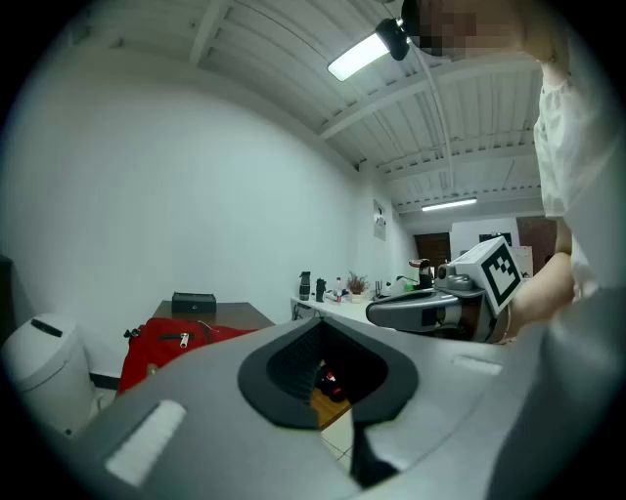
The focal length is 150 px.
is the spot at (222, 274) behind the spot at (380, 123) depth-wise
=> No.
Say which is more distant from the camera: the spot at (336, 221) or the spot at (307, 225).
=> The spot at (336, 221).
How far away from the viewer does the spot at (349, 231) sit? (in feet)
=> Approx. 6.3 feet.
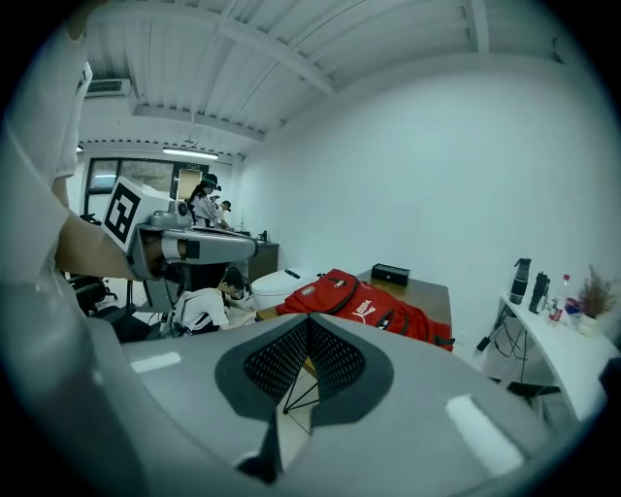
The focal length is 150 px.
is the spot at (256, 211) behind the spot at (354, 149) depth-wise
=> Yes.
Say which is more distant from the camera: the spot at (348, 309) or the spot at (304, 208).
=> The spot at (304, 208).
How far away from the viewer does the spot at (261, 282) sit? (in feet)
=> Approx. 4.4 feet.
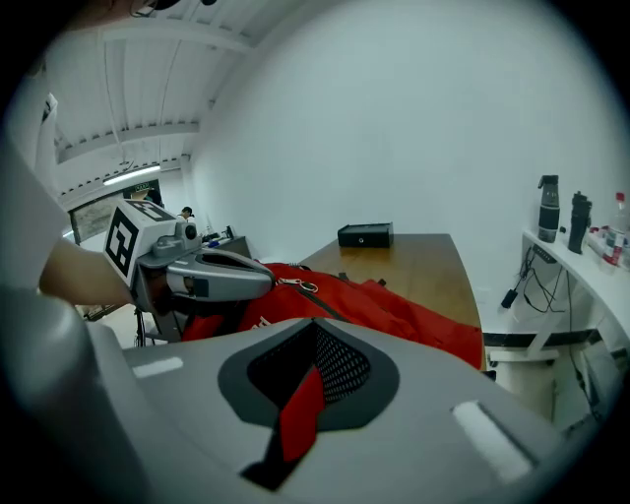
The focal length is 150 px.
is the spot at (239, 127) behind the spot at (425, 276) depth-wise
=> Yes.
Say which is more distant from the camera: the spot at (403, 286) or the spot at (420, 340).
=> The spot at (403, 286).
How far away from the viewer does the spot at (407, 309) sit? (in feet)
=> Approx. 0.7 feet.
